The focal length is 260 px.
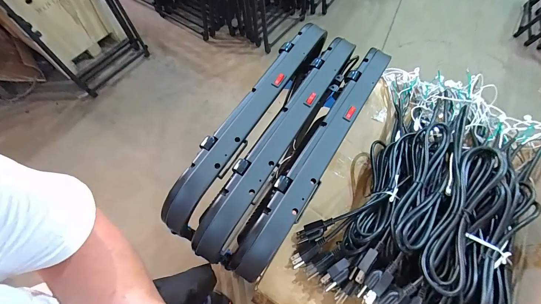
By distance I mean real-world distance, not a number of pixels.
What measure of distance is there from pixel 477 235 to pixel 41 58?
2396mm

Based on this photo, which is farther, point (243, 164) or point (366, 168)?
point (366, 168)

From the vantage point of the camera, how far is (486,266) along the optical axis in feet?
1.156

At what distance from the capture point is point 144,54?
6.127ft

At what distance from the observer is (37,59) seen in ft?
5.698

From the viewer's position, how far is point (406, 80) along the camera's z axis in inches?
23.11

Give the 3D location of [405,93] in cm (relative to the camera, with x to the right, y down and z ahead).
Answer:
(29.4, -12.7, 57.0)

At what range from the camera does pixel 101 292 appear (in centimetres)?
32.1

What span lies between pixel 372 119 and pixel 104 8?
77.79 inches

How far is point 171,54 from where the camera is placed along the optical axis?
6.226 feet

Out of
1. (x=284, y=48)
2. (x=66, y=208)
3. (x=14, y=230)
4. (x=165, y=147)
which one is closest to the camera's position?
(x=14, y=230)

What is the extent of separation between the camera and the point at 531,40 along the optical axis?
1.890 m

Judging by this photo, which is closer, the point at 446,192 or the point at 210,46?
the point at 446,192

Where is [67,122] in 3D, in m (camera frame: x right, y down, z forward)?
(-1.268, -0.186, 1.628)

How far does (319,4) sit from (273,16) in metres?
0.353

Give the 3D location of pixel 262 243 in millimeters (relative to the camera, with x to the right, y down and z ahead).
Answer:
(-10, 116, 331)

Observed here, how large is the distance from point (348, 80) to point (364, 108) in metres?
0.144

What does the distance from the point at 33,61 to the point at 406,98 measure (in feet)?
7.426

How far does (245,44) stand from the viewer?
186.9 centimetres

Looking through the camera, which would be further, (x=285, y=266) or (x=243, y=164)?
(x=285, y=266)

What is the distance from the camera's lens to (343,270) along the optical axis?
39.3cm

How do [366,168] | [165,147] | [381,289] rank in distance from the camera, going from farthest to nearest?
1. [165,147]
2. [366,168]
3. [381,289]

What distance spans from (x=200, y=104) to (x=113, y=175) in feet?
2.327
